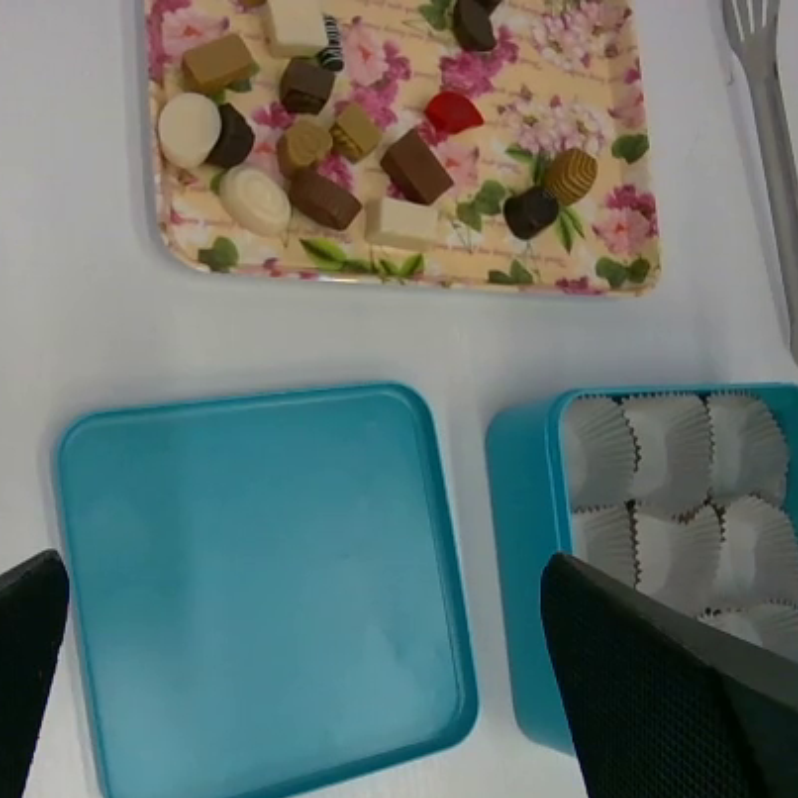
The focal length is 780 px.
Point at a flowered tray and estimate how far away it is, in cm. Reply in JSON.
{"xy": [559, 88], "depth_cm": 45.8}
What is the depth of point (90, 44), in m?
0.36
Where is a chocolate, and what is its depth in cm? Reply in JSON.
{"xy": [408, 159], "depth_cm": 39.7}
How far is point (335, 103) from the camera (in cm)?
40.2
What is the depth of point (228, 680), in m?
0.36
